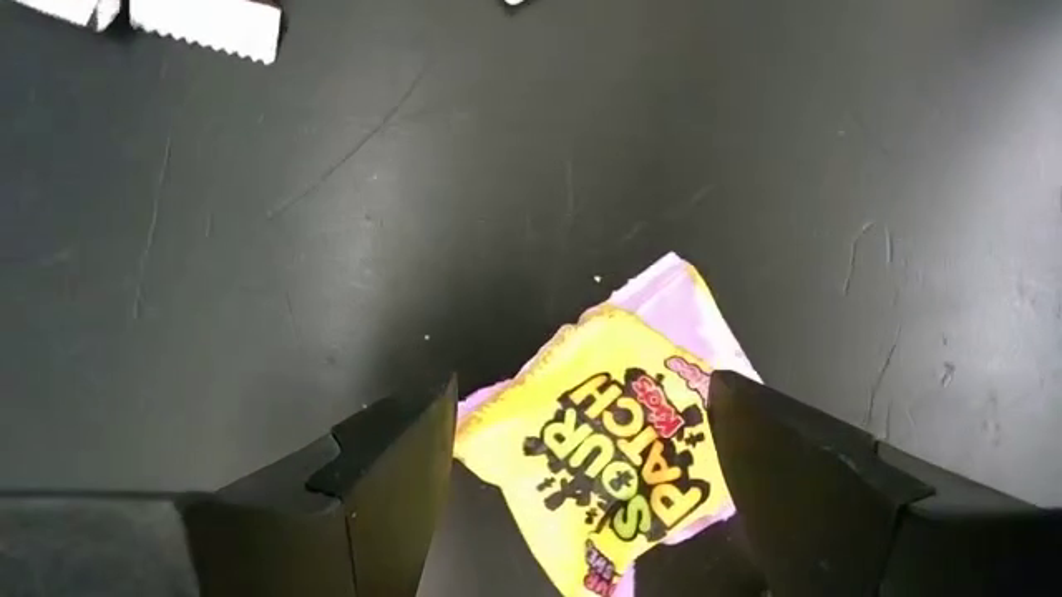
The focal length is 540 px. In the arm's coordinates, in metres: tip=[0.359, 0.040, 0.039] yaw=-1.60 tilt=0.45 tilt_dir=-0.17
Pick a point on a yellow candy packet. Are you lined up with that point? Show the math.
Yellow candy packet: at (618, 446)
Going straight down, the gripper lands at: (580, 394)
Offset right in the picture: about 0.007 m
Offset up in the picture: about -0.011 m
Picture right, in the arm's axes = (cos(yaw), sin(yaw)) = (cos(-1.60), sin(-1.60)) = (-0.029, -1.000)
Picture up, in the arm's axes = (-sin(yaw), cos(yaw)) = (1.000, -0.029)
Move = offset right * picture right + offset up * picture up = 0.007 * (-0.029, -1.000) + (-0.011) * (1.000, -0.029) = (-0.011, -0.007) m
Target = tip + move = (0.359, 0.040) + (-0.011, -0.007) = (0.348, 0.033) m
Distance to move = sqrt((-0.011)^2 + (-0.007)^2) = 0.013 m
Lined up (within 0.02 m)? 0.013 < 0.02, so yes
